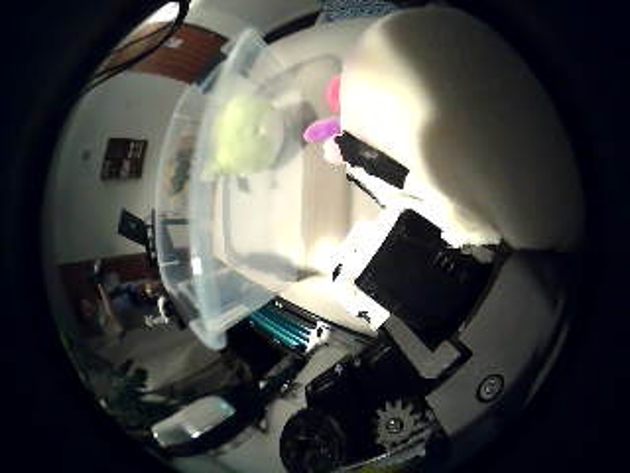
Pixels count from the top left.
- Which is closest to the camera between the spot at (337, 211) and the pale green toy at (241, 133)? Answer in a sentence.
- That's the pale green toy at (241, 133).
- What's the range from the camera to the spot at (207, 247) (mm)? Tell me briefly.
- Estimated at 102 millimetres.
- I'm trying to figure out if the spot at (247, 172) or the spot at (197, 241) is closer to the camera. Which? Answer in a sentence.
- That would be the spot at (197, 241).
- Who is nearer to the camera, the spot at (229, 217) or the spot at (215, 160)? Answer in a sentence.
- The spot at (215, 160) is in front.
